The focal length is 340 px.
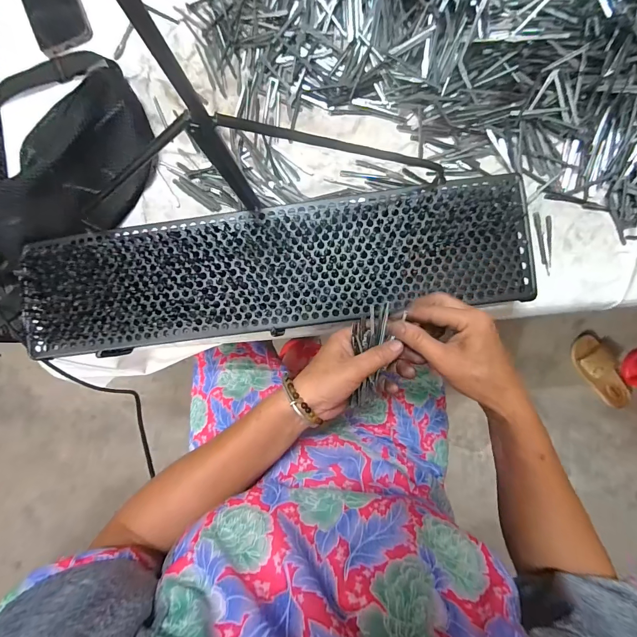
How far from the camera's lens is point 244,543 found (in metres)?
0.258

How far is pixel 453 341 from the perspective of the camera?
317 mm

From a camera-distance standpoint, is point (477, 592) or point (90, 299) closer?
point (477, 592)

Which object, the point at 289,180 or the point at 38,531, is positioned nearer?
the point at 289,180

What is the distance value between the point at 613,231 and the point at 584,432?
0.885 m

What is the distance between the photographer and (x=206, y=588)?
0.234 meters

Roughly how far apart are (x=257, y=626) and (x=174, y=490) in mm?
153

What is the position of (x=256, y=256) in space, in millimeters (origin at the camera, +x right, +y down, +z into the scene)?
(-72, -72, 394)

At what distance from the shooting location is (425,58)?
1.432 feet

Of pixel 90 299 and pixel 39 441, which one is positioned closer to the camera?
pixel 90 299

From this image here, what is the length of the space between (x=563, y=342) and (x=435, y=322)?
944 millimetres

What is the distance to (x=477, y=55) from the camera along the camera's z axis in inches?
16.94

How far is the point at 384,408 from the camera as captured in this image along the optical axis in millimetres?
492

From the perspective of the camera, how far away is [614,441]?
3.414 feet

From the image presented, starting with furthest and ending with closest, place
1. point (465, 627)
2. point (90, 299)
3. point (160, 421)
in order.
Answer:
point (160, 421) → point (90, 299) → point (465, 627)

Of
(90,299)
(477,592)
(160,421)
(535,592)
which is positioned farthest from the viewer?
(160,421)

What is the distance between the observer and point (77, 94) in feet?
1.330

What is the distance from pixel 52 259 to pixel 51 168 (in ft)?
0.363

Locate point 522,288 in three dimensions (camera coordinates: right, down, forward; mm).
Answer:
(232, -34, 388)

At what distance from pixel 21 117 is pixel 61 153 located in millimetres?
158

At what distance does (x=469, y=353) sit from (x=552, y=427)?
37.31 inches

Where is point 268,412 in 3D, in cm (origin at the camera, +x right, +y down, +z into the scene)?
(-4.7, 9.0, 32.5)

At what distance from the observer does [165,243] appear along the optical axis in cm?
39.8
